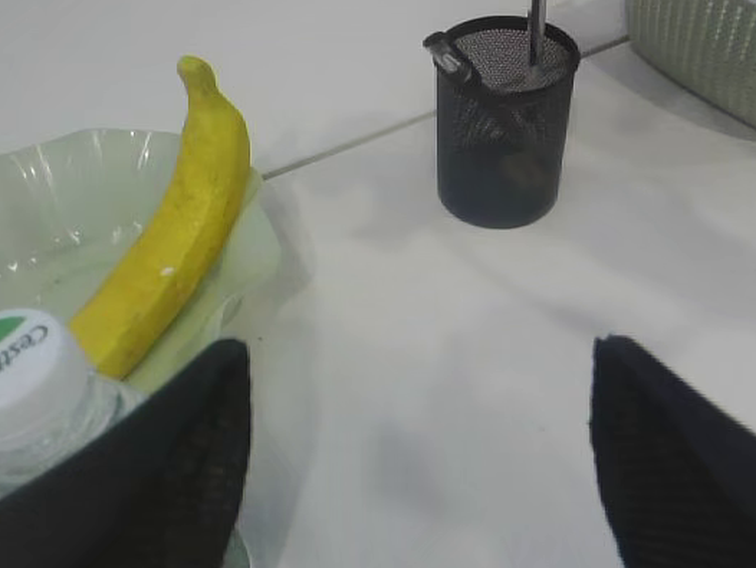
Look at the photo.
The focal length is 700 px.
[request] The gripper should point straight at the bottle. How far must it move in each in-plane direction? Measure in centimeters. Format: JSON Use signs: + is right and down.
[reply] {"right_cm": -9.0, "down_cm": 2.9}
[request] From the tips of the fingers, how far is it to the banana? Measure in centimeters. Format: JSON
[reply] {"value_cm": 28.2}
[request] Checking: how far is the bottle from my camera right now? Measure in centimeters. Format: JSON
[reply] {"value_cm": 16.5}
